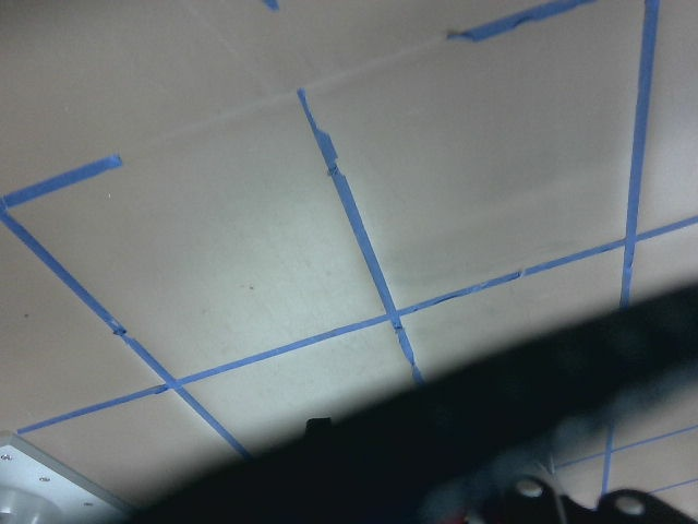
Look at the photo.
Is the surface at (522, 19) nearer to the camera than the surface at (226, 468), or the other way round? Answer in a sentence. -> Comparing the surface at (226, 468) with the surface at (522, 19), the nearer to the camera is the surface at (522, 19).
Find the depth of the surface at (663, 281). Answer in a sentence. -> The image puts the surface at (663, 281) at a depth of 53.2 centimetres.
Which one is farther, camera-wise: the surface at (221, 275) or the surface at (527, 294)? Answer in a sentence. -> Checking the surface at (221, 275) against the surface at (527, 294), the farther from the camera turns out to be the surface at (527, 294).
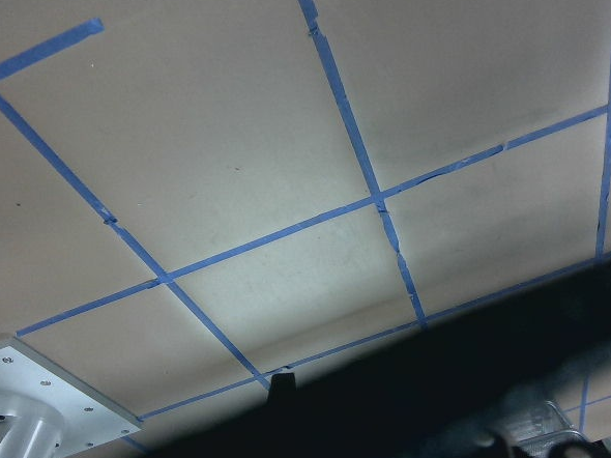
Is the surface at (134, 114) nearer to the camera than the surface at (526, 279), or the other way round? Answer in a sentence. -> Comparing the surface at (526, 279) with the surface at (134, 114), the nearer to the camera is the surface at (134, 114).
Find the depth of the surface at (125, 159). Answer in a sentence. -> The image puts the surface at (125, 159) at a depth of 41.2 centimetres.
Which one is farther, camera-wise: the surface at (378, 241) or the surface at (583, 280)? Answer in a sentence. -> Checking the surface at (378, 241) against the surface at (583, 280), the farther from the camera turns out to be the surface at (583, 280).
